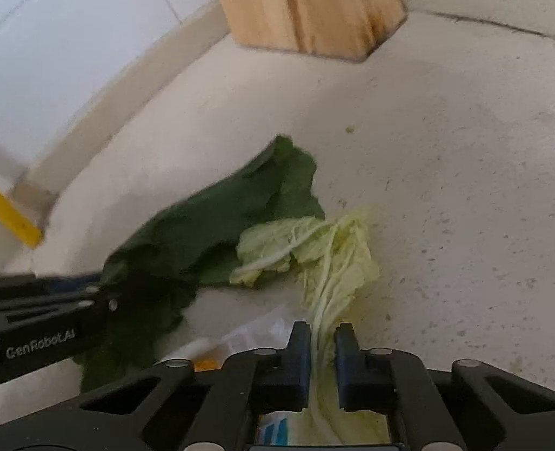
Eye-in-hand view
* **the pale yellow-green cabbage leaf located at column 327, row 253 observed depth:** 0.170 m
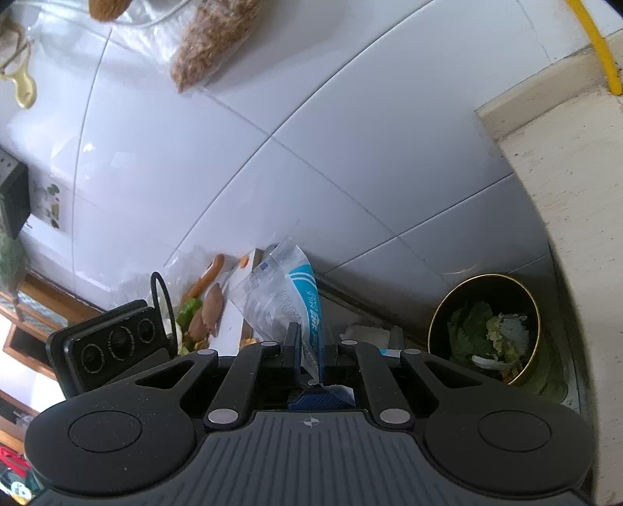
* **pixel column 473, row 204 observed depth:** 0.388 m
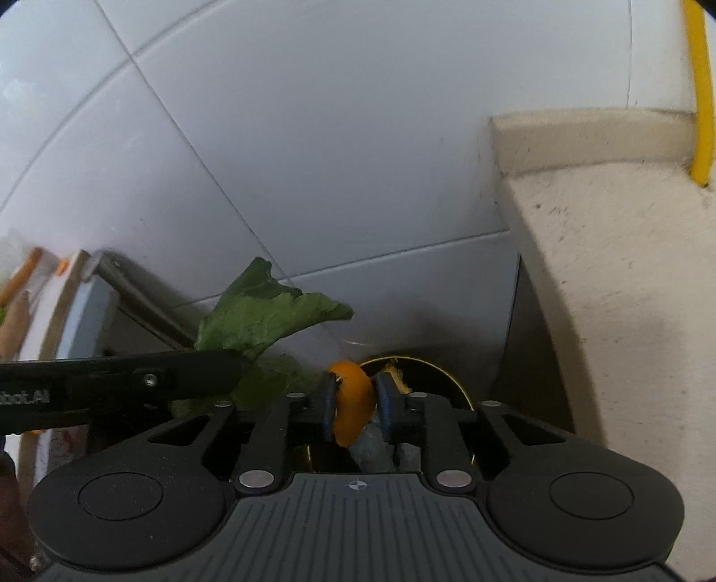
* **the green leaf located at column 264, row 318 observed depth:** 0.158 m
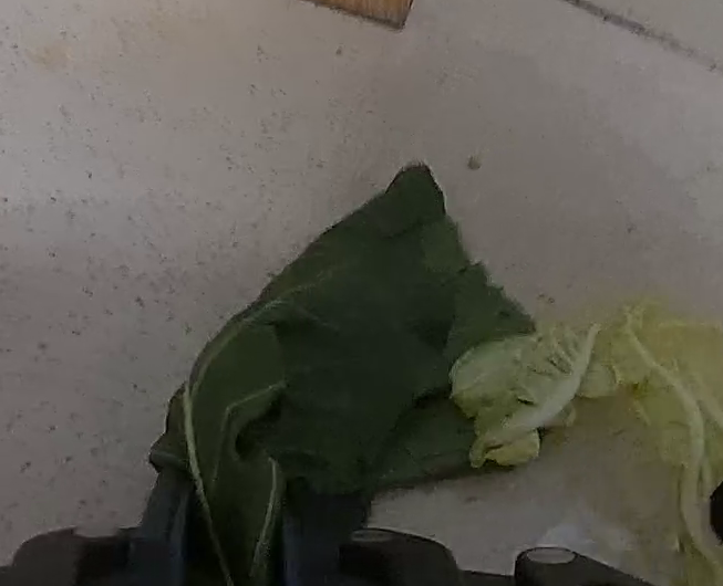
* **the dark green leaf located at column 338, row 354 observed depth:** 0.175 m
